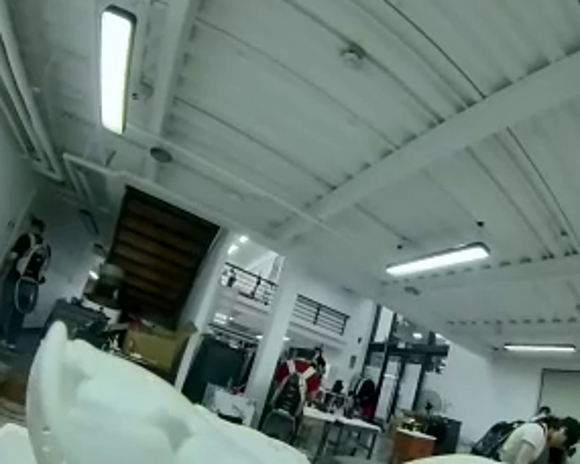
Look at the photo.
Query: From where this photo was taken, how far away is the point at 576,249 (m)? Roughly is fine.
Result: I'd estimate 2.21 m.
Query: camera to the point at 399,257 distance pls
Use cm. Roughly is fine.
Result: About 360 cm from the camera.
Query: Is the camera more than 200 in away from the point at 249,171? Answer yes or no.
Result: no
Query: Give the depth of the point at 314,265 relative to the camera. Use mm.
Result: Looks like 4014 mm.
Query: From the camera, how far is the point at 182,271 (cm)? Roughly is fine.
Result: That's 434 cm.
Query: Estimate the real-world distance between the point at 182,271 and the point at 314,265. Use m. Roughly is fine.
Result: Roughly 1.92 m.
